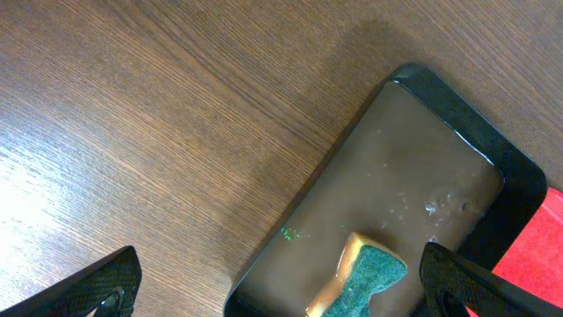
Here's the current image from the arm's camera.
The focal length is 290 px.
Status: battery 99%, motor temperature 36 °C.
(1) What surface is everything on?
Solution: A brown wood-grain surface
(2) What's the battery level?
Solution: 99%
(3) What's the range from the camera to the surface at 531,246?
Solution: I'd estimate 30.7 cm.
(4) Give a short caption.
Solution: A sponge in a black tray
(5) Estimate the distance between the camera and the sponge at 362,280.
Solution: It's about 25.4 cm away.
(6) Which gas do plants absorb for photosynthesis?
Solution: Carbon dioxide
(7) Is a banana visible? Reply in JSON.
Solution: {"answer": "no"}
